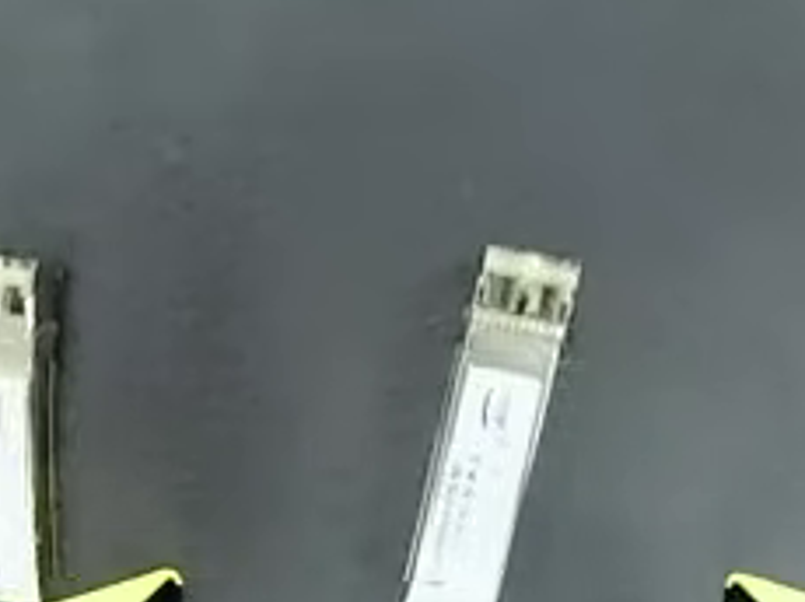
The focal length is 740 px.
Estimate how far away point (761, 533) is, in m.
0.117
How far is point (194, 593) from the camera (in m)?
0.109
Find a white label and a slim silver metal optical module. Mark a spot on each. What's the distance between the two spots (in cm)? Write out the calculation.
White label: at (474, 495), depth ≈ 10.7 cm
Slim silver metal optical module: at (523, 299), depth ≈ 10.6 cm
Difference in the image plane ≈ 3.0 cm
Depth difference = 10.7 − 10.6 = 0.1 cm
Straight-line distance = √(difference in the image plane² + depth difference²) = √(3.0² + 0.1²) = 3.0 cm
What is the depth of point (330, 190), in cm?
11.0
